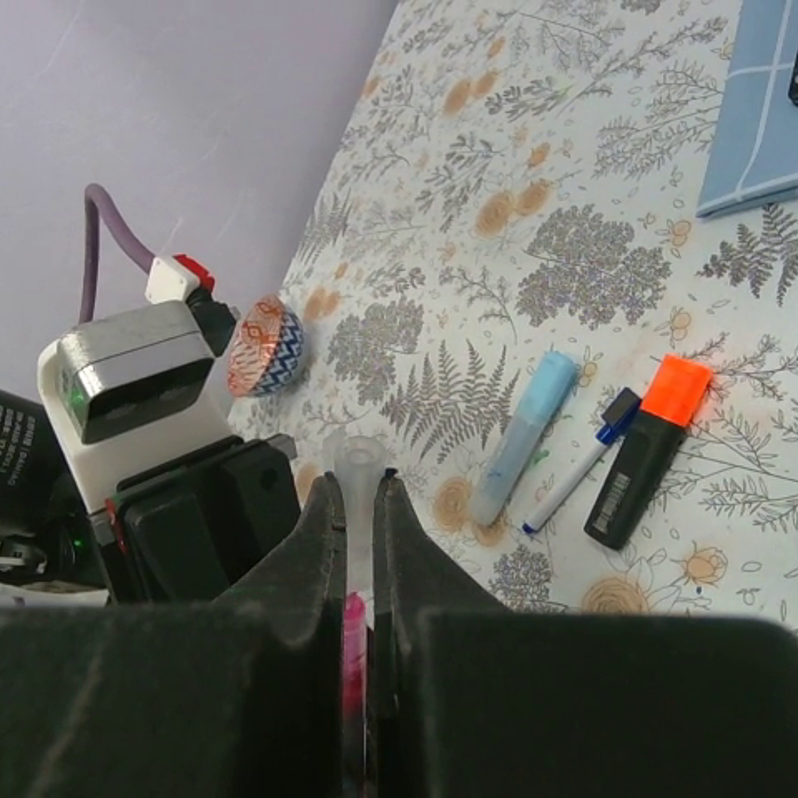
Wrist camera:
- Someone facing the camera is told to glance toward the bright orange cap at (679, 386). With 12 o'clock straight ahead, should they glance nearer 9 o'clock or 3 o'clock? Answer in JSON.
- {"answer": "9 o'clock"}
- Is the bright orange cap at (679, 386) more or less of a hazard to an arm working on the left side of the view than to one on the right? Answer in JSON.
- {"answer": "less"}
